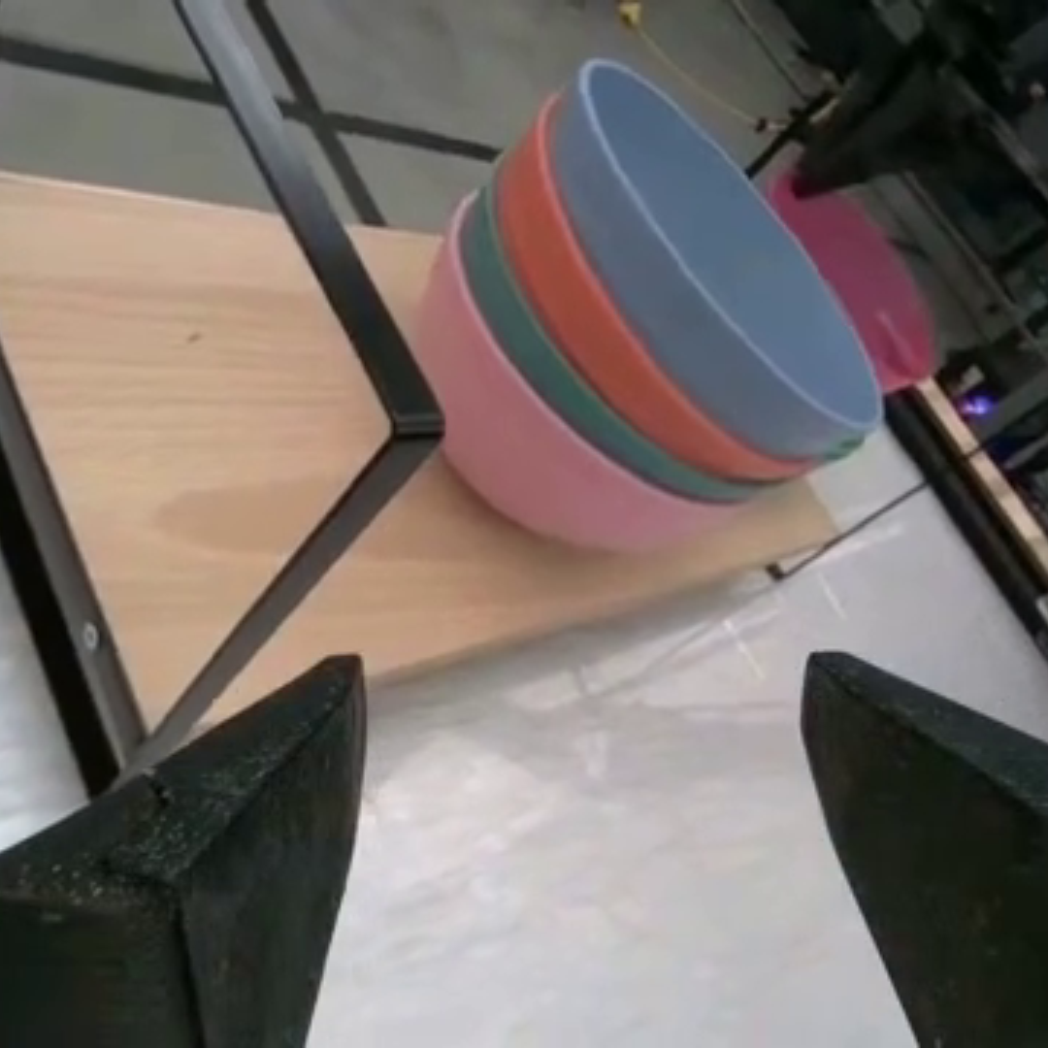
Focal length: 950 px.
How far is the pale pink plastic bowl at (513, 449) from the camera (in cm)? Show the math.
Actual size: about 11.4 cm
Opposite edges: (425, 298), (648, 548)
Size in pixels = sqrt((648 - 425)^2 + (548 - 298)^2) = 335 px
Depth = focal length * actual size / size in pixels = 950 * 11.4 / 335 = 32.3 cm
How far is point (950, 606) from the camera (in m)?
0.66
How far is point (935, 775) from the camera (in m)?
0.08
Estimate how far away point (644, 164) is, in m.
0.33
